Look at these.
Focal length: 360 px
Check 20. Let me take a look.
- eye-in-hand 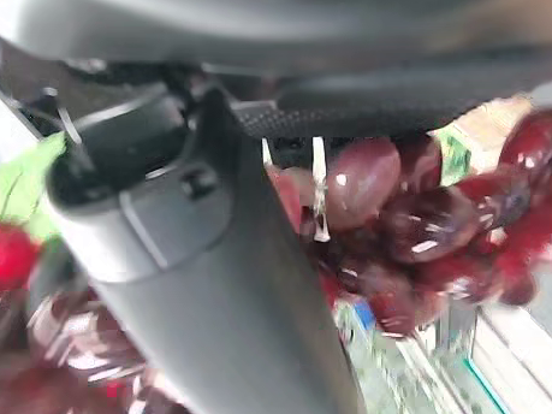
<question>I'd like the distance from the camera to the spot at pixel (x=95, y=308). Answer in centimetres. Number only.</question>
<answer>9.5</answer>
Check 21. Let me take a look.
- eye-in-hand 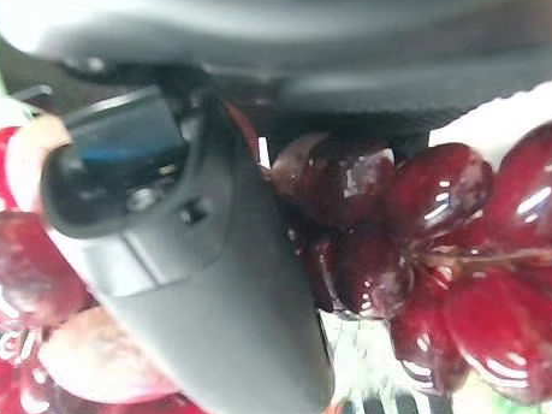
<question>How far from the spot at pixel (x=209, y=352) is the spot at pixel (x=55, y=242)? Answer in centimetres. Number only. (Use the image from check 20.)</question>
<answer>8.6</answer>
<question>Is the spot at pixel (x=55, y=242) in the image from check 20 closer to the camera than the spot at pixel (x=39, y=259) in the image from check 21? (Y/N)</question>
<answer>N</answer>
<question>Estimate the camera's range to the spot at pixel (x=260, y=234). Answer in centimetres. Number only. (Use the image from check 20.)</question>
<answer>6.4</answer>
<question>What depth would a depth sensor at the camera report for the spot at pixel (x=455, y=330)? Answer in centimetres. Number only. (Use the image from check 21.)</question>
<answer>8.2</answer>
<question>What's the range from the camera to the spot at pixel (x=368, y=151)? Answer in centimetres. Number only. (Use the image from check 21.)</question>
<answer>8.9</answer>
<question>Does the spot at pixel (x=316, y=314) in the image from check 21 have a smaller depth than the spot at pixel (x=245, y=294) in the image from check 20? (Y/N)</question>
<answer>N</answer>
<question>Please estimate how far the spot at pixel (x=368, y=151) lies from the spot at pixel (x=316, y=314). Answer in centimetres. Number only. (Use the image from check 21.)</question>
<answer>4.3</answer>
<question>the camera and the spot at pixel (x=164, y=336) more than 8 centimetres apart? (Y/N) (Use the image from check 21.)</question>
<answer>N</answer>
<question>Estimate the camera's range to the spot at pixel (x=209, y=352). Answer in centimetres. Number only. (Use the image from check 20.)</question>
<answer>6.6</answer>
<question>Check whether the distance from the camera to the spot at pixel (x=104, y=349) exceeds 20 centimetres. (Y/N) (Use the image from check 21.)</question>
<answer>N</answer>
